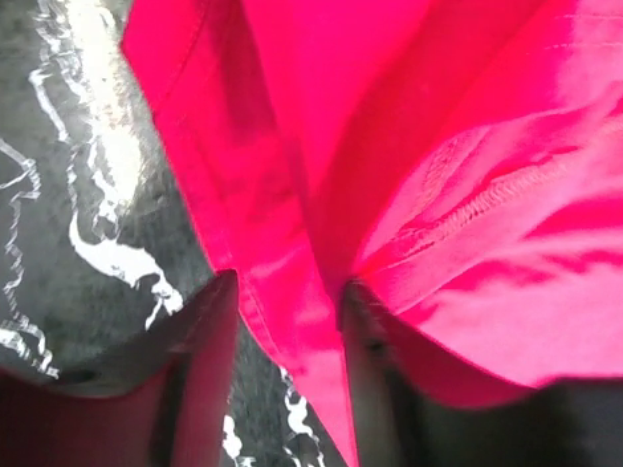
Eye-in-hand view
d(the red hem located at <306, 333>, the spot at pixel <108, 236>): 8.3 cm
estimated depth of the spot at pixel <108, 236>: 17.7 cm
distance from camera to the red hem located at <306, 333>: 20.4 cm
the spot at pixel <244, 161> depth value: 16.6 cm
the spot at pixel <428, 251> distance from lens: 18.4 cm
distance from camera to the spot at pixel <381, 178>: 15.5 cm
